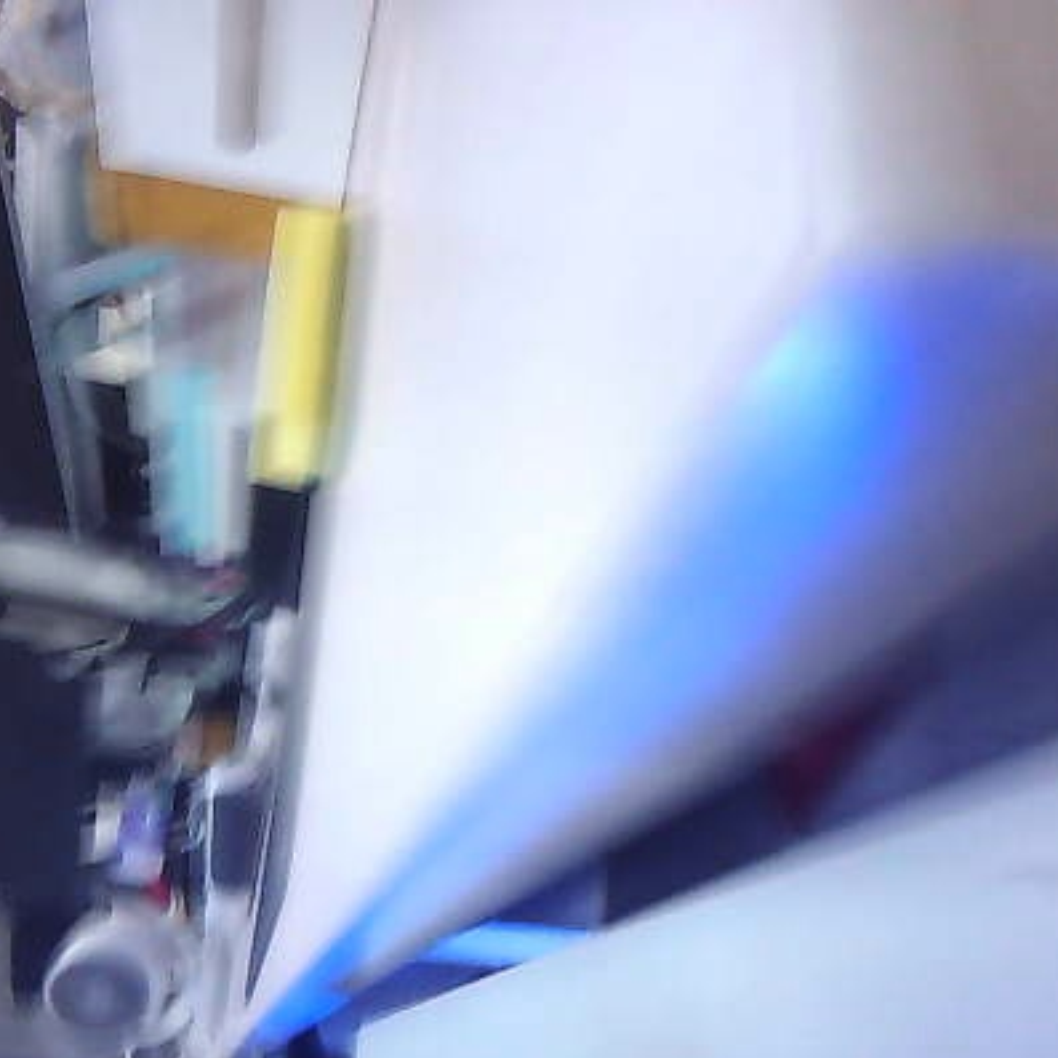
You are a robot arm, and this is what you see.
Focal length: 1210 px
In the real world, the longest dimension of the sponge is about 5 in.
